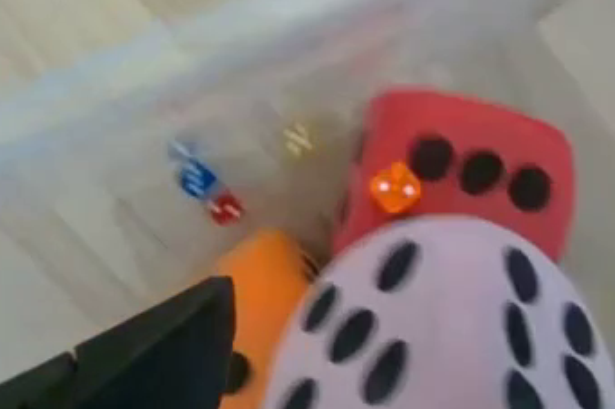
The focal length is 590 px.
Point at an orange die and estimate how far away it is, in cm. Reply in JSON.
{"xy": [397, 190], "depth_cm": 20.5}
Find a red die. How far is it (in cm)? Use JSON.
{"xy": [486, 154], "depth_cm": 20.8}
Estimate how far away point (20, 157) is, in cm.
26.9
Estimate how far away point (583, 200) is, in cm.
30.7
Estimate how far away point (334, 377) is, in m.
0.159
